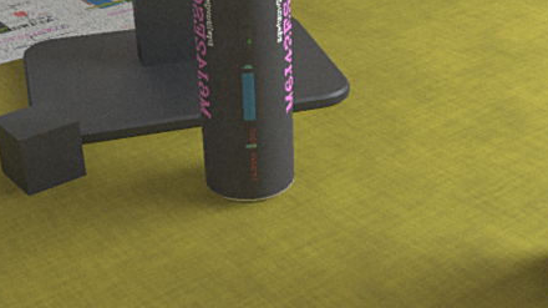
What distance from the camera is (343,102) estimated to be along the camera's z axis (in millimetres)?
658

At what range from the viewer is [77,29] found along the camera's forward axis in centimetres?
261.9

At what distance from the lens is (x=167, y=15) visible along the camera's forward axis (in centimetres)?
68.3

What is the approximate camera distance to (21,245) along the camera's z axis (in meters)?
0.518

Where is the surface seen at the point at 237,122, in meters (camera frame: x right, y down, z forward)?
(-0.020, -0.017, 0.517)

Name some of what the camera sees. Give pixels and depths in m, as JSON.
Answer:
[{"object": "block", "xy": [39, 147], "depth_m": 0.553}, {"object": "can", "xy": [244, 76], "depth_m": 0.503}]

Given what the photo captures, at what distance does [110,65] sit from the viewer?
27.59 inches

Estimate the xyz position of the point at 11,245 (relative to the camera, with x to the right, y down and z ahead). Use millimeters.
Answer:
(-141, 49, 519)

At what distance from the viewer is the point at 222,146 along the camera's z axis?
20.79 inches

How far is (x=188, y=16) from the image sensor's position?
68.8 cm

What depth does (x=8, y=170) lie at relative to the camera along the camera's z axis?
577 mm
